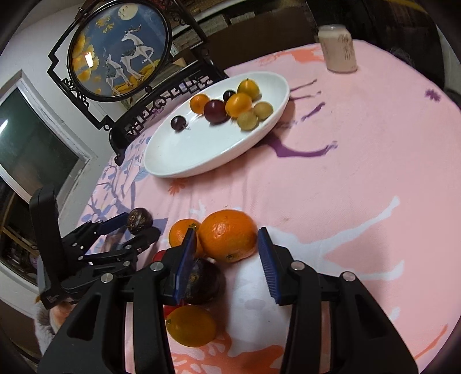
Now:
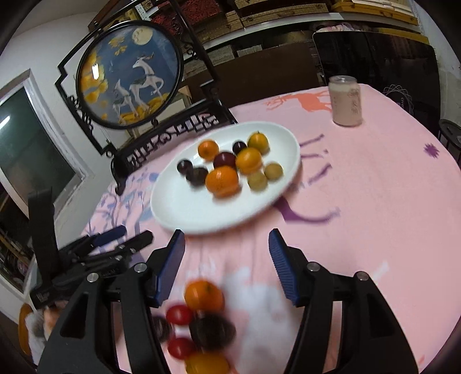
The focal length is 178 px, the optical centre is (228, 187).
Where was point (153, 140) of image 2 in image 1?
[148, 107]
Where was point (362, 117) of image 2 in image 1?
[357, 65]
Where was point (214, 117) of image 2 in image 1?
[207, 77]
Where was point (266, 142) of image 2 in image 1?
[256, 89]
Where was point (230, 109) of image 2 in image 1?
[225, 70]
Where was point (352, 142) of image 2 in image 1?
[347, 85]
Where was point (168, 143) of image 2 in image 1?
[163, 108]
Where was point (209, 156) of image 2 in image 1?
[201, 109]
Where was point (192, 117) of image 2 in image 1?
[185, 79]
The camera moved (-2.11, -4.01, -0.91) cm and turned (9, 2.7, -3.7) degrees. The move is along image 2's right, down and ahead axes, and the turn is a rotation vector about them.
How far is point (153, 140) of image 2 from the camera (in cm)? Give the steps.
In image 1: (148, 107)
Lens distortion: too large to triangulate
Depth by eye ≈ 45.9 cm
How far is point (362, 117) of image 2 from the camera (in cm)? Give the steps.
In image 1: (357, 65)
Lens distortion: too large to triangulate
Depth by eye ≈ 26.4 cm
